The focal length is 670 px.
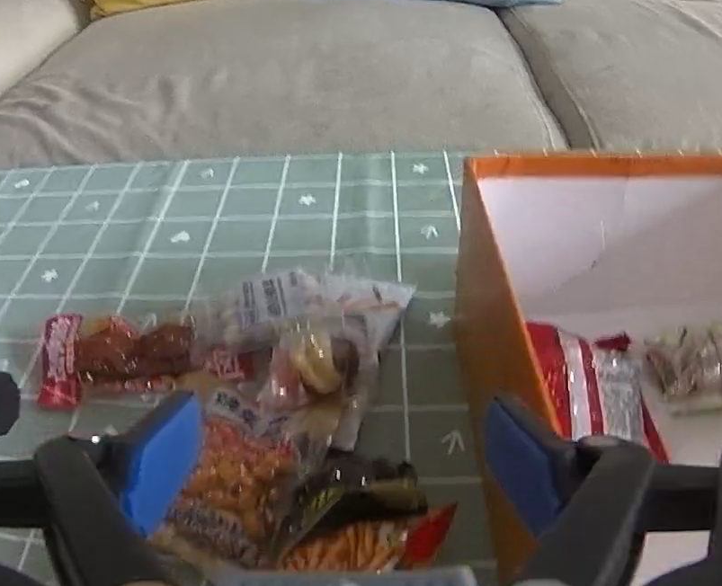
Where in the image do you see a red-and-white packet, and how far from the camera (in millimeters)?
[590, 387], 334 millimeters

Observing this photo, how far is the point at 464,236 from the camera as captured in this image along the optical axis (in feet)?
1.180

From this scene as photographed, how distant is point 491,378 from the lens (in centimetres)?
30.2

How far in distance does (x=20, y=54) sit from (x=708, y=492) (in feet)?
3.546

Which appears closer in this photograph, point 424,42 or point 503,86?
point 503,86

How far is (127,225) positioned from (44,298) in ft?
0.333

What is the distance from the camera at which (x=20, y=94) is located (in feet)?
2.516

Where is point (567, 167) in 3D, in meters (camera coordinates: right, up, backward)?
(0.114, 0.068, -0.353)

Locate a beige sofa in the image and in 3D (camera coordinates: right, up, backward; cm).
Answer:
(266, 91), at (-10.4, 22.2, -71.6)

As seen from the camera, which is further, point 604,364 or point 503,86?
point 503,86

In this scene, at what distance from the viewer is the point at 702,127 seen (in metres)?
0.648

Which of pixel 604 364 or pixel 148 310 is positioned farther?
pixel 148 310

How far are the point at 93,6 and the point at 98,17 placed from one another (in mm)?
29

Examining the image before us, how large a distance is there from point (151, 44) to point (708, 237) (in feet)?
2.454

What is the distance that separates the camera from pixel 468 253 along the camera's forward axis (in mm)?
354

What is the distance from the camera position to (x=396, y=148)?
634 mm

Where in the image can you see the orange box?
(486, 288)

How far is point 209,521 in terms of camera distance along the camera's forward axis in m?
0.293

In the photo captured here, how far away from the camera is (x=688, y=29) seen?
85.0 cm

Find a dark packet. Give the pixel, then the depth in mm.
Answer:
(356,495), 255 mm

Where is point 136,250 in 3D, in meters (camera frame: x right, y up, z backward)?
(-0.171, 0.031, -0.493)
